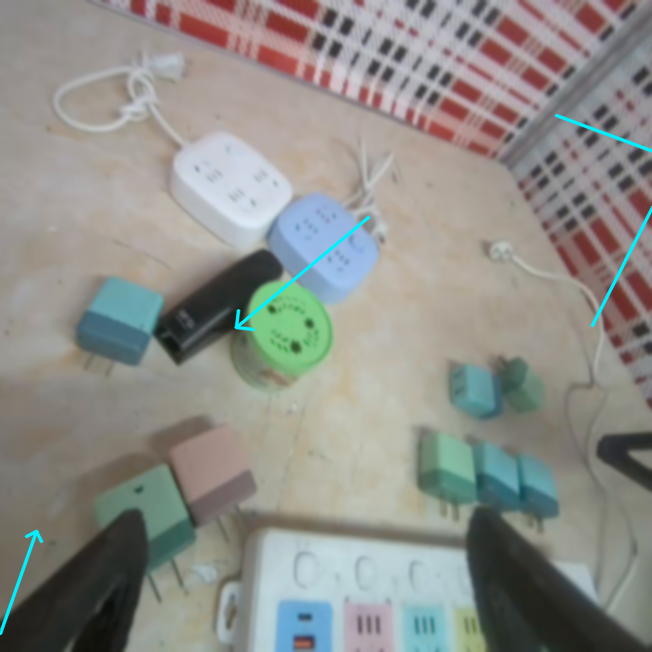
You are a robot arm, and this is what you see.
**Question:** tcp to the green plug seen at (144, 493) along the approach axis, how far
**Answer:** 3.1 inches or so.

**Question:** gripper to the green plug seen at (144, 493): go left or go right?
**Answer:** I'm going with left.

